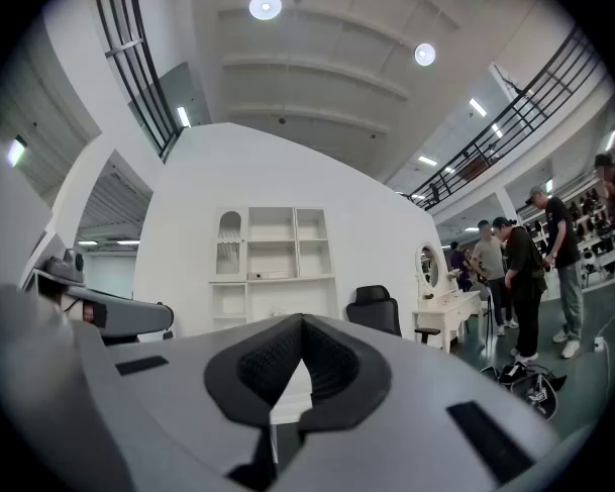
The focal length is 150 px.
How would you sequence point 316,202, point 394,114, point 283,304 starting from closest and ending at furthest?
1. point 283,304
2. point 316,202
3. point 394,114

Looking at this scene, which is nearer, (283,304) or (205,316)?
(205,316)

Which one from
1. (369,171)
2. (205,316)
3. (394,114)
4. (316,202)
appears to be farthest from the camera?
(369,171)

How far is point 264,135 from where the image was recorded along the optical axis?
181.0 cm

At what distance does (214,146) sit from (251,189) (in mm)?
917

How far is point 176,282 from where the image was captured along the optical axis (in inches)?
38.16

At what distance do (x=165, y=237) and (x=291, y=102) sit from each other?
181.62 inches

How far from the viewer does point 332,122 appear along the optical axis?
385.2 cm

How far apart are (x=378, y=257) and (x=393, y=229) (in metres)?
0.48

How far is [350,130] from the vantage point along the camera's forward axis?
4.09 m

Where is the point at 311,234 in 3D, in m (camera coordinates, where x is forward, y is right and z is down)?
(1.545, 0.041, -0.114)

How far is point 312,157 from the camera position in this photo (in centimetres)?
186.4

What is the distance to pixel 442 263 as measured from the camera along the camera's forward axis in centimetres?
185.6

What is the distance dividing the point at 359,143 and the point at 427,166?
2835 millimetres

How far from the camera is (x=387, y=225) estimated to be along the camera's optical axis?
1795 mm

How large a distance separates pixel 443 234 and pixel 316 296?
513.1 cm

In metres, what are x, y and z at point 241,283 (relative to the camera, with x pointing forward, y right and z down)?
(1.048, -0.478, 0.275)

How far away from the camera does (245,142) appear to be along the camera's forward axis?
1.69 m

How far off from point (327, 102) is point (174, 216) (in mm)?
4744

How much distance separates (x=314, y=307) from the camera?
53.25 inches

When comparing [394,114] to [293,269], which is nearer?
[293,269]

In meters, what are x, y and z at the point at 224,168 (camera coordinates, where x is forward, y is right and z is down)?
(1.472, -0.933, -0.872)

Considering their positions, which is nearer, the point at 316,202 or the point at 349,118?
the point at 316,202
